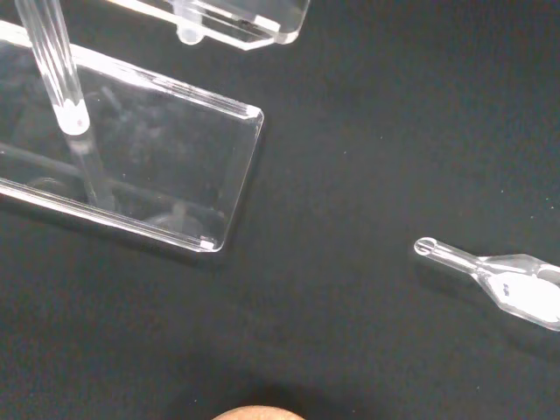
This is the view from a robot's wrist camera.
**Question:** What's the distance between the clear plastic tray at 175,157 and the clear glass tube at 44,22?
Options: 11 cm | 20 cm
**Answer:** 11 cm

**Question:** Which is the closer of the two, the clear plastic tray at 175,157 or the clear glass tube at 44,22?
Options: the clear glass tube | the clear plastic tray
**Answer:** the clear glass tube

